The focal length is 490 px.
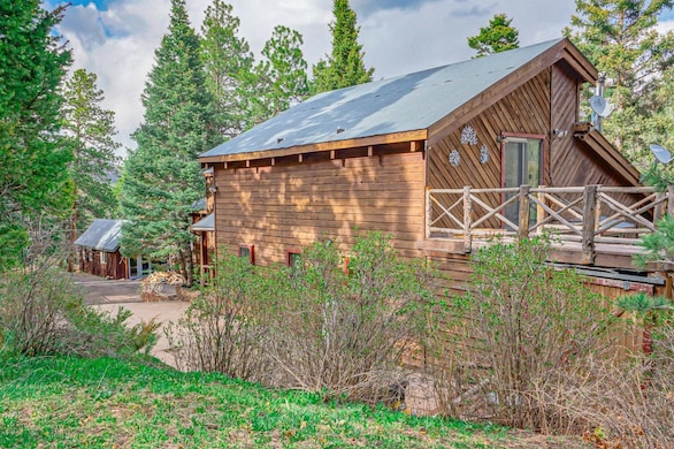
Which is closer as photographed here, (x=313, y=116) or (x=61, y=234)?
(x=61, y=234)

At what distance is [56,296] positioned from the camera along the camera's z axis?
6692 mm

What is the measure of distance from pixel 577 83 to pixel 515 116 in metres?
2.55

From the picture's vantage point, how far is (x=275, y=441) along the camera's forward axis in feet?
12.5

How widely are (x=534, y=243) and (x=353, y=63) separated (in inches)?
1013

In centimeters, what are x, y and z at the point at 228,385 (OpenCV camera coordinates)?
(-127, 188, 565)

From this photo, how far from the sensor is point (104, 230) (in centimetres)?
3033

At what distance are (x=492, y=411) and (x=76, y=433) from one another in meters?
3.97

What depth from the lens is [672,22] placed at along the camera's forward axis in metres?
25.5

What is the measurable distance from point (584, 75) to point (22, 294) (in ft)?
41.2

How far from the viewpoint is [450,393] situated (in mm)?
5292

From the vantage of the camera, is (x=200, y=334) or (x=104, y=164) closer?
(x=200, y=334)

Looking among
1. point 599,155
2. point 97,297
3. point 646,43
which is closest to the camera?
point 599,155

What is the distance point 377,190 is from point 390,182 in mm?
384

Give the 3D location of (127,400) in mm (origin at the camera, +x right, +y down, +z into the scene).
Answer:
(-2020, 1687, 4617)

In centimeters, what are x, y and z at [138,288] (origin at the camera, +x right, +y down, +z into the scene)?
(-950, 306, 2301)

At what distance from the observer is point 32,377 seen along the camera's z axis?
17.5ft

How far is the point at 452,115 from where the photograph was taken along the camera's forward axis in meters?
9.57

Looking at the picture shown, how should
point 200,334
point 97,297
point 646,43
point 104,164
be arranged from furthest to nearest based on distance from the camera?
point 104,164 > point 646,43 > point 97,297 > point 200,334

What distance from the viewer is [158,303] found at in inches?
742

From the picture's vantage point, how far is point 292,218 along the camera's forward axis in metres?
12.9

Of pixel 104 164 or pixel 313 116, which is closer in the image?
pixel 313 116

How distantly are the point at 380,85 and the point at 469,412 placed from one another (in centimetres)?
1147
